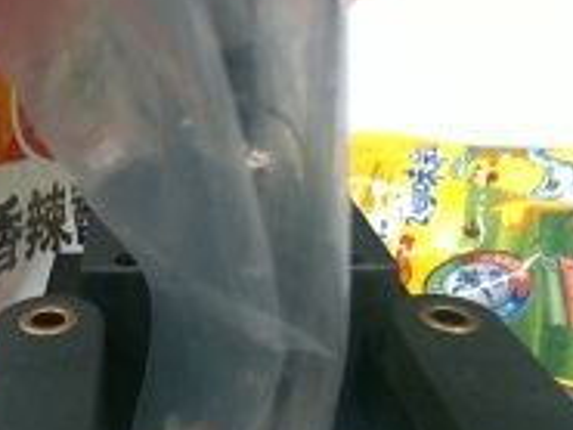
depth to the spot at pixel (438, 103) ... 43.3 cm
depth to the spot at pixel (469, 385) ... 7.0 cm
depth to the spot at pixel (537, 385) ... 7.1 cm
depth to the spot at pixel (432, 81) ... 45.1 cm
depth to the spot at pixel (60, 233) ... 24.4 cm
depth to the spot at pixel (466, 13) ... 51.2 cm
